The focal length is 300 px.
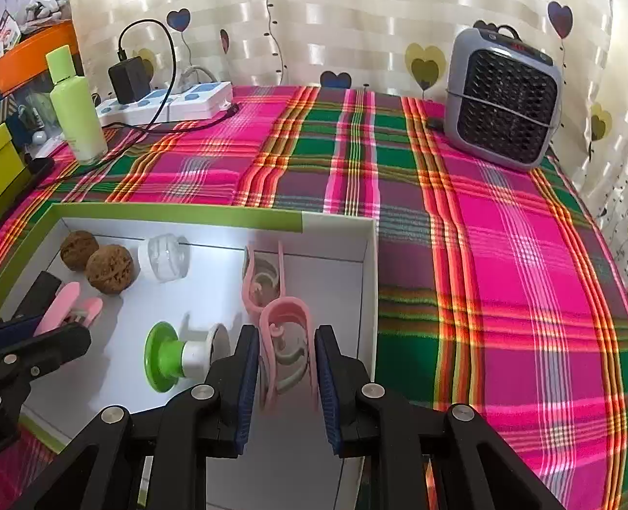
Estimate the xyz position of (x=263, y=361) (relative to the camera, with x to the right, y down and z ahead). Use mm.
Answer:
(-20, 43, 115)

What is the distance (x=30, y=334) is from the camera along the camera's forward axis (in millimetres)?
95

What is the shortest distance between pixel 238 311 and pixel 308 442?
7.6cm

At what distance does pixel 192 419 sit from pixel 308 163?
21.5 cm

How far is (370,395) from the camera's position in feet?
0.250

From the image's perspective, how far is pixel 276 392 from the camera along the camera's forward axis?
0.114 meters

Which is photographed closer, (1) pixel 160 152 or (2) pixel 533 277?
(2) pixel 533 277

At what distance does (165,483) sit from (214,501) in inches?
2.99

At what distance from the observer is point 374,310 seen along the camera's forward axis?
0.115 m

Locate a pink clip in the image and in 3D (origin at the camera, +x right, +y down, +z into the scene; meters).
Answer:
(285, 337), at (-0.012, 0.036, 0.127)

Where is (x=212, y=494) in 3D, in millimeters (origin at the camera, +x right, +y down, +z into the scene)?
(-40, 103, 92)

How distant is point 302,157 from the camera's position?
248 millimetres

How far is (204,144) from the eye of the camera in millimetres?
269

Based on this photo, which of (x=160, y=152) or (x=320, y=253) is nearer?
(x=320, y=253)

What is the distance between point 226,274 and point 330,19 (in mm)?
378

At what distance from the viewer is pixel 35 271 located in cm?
15.1

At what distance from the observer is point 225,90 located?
0.328 m

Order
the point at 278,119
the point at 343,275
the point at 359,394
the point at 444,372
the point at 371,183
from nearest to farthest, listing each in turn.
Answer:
the point at 359,394 → the point at 444,372 → the point at 343,275 → the point at 371,183 → the point at 278,119
